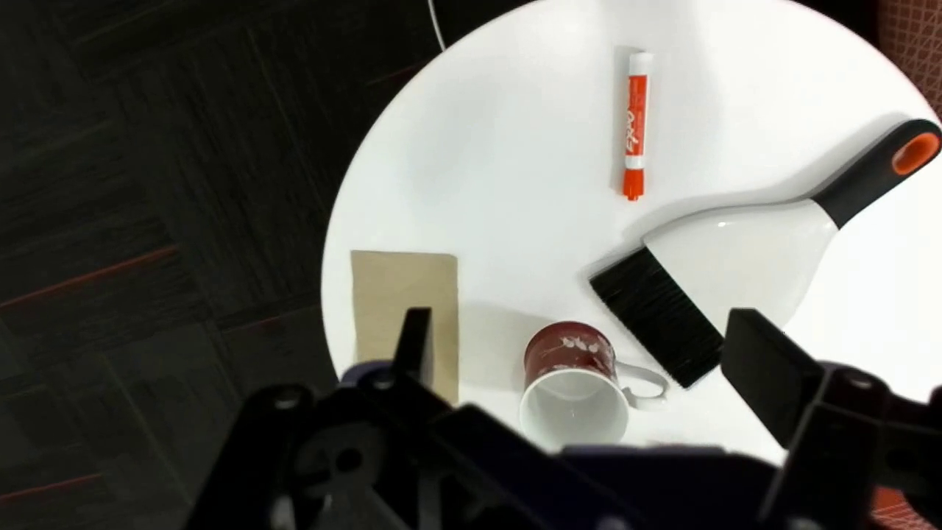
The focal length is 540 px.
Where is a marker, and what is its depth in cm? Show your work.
Pixel: (636, 121)
Endpoints: (632, 200), (640, 52)
Size in the image = √((640 - 632)² + (200 - 52)²) = 148 px
True size ≈ 12.0 cm
Distance = focal length × true size / size in the image = 540 × 12.0 / 148 = 43.8 cm
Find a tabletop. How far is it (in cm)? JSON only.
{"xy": [508, 177], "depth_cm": 48.8}
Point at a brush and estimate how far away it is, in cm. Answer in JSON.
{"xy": [737, 266], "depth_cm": 46.7}
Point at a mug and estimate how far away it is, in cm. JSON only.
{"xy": [569, 352], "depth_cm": 46.7}
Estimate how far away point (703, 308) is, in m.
0.484
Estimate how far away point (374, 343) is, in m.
0.560
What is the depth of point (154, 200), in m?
1.332
